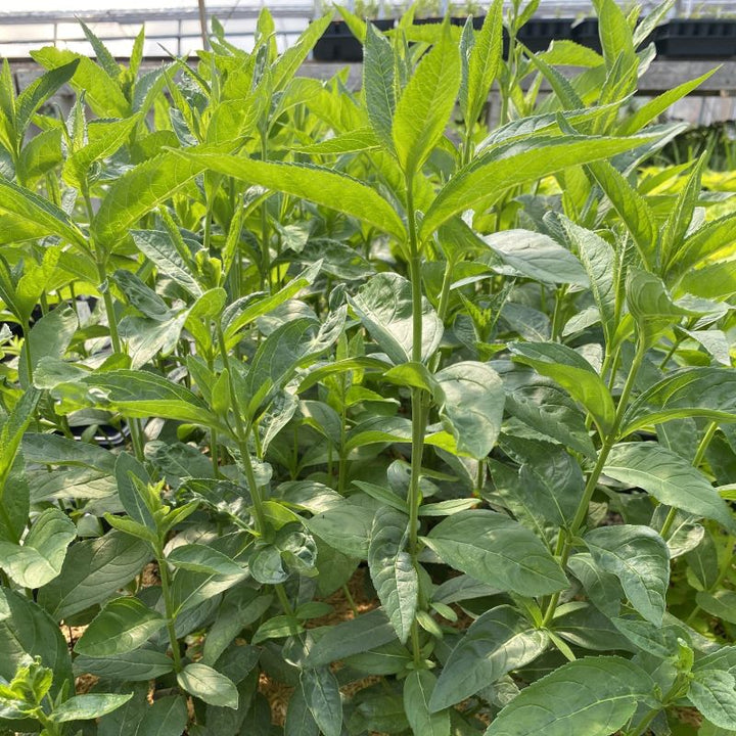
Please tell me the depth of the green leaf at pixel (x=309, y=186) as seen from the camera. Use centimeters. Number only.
49.7
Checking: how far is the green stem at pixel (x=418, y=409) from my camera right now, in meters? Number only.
0.582
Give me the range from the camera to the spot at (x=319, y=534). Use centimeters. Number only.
61.4
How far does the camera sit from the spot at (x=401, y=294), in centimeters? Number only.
63.2
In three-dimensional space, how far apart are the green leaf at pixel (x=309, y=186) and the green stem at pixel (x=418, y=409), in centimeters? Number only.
14.8
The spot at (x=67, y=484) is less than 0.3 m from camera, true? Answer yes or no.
no
